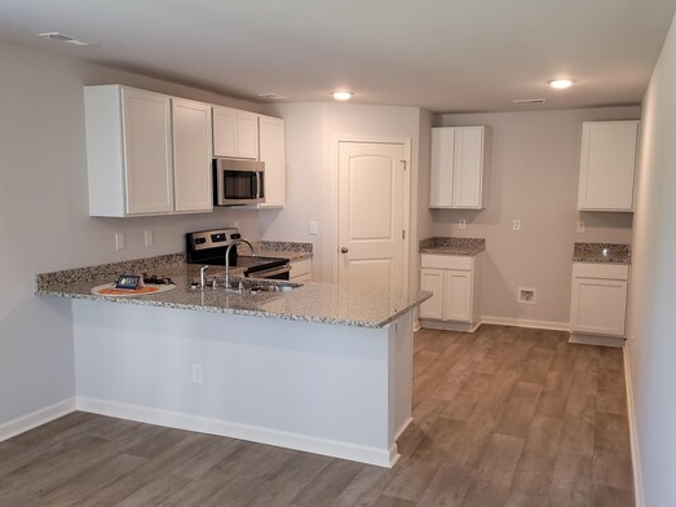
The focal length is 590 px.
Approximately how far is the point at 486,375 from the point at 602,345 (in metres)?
1.71

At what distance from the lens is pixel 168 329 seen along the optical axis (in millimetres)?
3772

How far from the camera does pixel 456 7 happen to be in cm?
267

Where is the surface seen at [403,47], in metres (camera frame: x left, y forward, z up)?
(-0.39, 3.45, 1.21)

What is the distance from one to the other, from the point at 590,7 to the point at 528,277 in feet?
13.8

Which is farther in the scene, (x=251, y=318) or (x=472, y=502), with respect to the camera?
(x=251, y=318)

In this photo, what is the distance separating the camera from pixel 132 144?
3.96 metres

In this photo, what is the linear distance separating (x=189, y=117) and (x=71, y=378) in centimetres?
207

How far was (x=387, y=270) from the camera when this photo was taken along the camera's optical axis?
6080 mm

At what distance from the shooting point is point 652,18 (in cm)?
281

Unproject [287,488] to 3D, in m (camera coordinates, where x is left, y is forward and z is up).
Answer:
(0.26, 3.03, -1.22)

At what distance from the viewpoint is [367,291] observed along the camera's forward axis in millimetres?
3749

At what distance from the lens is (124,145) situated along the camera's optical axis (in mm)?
3912

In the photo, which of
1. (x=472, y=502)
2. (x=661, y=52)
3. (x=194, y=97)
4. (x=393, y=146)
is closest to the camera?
(x=472, y=502)

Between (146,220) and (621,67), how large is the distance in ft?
11.7

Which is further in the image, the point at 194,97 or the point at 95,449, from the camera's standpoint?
the point at 194,97

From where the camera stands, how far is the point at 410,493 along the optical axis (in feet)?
9.77

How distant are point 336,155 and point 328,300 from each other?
2623 mm

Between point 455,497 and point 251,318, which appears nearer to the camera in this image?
point 455,497

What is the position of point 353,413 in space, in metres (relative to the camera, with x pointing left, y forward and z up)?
(-0.09, 3.35, -0.92)

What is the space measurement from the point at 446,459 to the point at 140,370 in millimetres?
2050

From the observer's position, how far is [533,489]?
301 cm

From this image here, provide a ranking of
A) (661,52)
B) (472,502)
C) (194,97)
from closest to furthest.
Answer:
(472,502)
(661,52)
(194,97)
